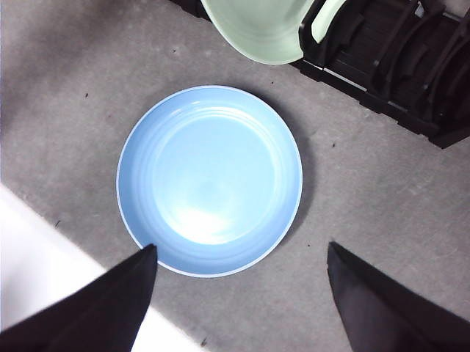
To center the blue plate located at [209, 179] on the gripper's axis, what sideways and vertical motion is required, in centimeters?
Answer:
3.5 centimeters left / 6.4 centimeters down
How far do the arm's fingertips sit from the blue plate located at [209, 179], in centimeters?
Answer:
approx. 24.5 centimeters
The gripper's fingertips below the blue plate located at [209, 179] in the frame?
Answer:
yes
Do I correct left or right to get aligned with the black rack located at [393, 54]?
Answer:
right
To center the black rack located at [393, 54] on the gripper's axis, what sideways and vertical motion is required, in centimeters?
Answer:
14.5 centimeters right / 6.5 centimeters up
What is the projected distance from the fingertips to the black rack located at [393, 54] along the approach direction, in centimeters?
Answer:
approx. 23.3 centimeters
